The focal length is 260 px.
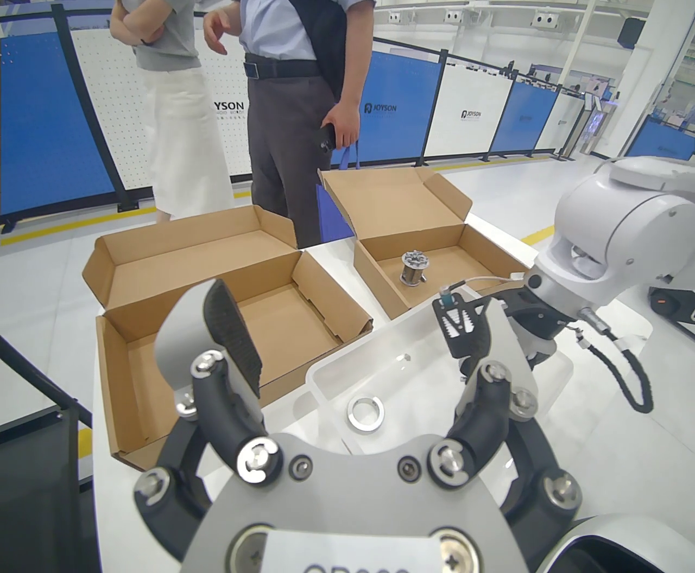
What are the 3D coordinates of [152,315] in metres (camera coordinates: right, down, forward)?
(-0.304, 0.042, 0.395)

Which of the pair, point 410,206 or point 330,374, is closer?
point 330,374

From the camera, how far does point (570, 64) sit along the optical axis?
346.8 cm

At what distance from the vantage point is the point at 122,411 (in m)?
0.285

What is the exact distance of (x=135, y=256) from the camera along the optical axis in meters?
0.511

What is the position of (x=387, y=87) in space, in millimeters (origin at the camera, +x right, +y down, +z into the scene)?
(324, -1611, 2021)

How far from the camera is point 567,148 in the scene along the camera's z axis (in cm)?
386.4

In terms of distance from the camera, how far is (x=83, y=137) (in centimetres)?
142.6

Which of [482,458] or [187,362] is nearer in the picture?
[482,458]

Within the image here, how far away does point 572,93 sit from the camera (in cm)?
329.4

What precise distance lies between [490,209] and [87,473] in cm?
279.5

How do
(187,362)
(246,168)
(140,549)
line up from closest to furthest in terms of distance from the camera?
(187,362) < (140,549) < (246,168)

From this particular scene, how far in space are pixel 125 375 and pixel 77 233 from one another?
6.219 ft

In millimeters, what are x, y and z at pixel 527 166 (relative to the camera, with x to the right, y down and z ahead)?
(2325, -1577, 3247)

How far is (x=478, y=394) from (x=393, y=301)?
1.262 ft

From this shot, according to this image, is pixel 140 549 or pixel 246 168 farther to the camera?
pixel 246 168

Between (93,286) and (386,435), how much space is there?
1.537 ft

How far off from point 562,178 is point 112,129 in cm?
439.6

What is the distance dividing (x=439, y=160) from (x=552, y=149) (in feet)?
7.768

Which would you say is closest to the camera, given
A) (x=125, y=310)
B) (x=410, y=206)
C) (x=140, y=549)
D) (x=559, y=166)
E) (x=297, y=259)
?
(x=140, y=549)

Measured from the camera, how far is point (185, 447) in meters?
0.081

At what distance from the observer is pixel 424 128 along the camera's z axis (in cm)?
244.2

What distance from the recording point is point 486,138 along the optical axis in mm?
2923
